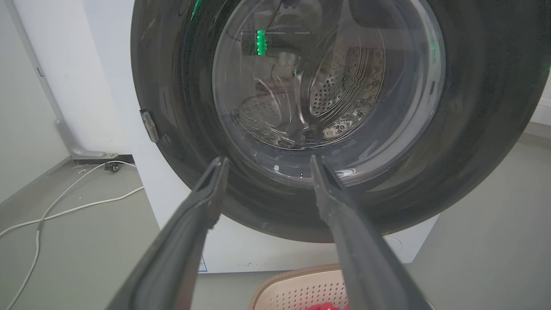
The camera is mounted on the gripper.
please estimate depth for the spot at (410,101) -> 332 mm
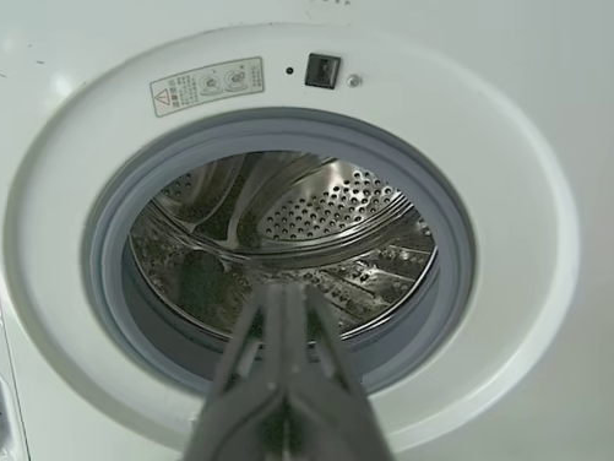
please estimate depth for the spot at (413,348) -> 590 mm
